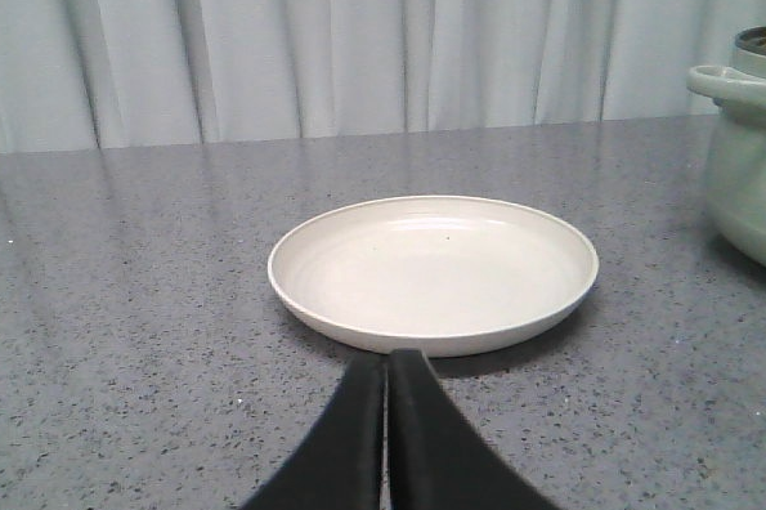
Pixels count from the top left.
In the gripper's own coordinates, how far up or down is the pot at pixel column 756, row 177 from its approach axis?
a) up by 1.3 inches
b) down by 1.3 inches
b
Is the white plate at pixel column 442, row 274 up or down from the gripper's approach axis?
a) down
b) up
a
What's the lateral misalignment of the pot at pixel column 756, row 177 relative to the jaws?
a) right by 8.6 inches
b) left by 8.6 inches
a
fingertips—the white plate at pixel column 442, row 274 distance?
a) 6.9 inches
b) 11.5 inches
b
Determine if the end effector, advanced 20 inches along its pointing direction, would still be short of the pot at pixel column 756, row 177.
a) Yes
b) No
b
